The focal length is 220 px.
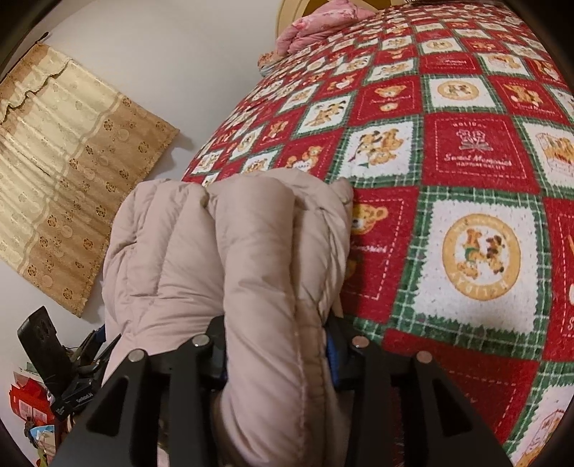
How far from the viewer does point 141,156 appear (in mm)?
1207

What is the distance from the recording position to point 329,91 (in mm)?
284

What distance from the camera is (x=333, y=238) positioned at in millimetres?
113

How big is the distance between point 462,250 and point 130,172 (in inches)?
64.20

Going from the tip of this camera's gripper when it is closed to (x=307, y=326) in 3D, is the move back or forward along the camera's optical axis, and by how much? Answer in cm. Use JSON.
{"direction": "back", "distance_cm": 4.4}

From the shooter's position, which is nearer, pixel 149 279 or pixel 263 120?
pixel 149 279

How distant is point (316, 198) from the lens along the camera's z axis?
13.1 centimetres

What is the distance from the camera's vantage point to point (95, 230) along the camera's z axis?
1.054 metres

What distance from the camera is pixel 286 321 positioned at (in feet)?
0.251

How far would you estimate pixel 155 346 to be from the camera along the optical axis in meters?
0.094

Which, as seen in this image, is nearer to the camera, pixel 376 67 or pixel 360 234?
pixel 360 234

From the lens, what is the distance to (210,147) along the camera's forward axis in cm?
62.8

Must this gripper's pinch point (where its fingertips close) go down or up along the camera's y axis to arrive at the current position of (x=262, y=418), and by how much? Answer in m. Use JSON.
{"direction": "down", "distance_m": 0.018}

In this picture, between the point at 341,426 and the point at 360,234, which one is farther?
the point at 360,234

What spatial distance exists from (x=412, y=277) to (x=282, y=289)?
0.074 meters

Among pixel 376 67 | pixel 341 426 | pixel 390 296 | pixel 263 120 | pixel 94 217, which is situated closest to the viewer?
pixel 341 426

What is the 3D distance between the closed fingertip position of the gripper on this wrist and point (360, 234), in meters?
0.070

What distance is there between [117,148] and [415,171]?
163.5 centimetres

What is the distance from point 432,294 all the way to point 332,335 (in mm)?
59

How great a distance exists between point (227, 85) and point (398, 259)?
6.801 feet

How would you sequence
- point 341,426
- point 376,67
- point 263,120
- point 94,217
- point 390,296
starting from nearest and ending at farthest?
point 341,426 < point 390,296 < point 376,67 < point 263,120 < point 94,217

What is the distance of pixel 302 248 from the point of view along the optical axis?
0.344ft

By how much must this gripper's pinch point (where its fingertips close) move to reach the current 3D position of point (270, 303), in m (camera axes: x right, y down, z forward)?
(-0.005, -0.015, -0.050)

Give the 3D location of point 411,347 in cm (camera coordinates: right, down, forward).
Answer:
(6.5, 5.2, 8.7)

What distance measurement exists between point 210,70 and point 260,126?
171.2cm

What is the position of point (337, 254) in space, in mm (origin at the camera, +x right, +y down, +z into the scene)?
(29, 5, 110)

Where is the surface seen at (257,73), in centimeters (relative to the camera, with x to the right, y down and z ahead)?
(-21.2, -154.4, 153.7)
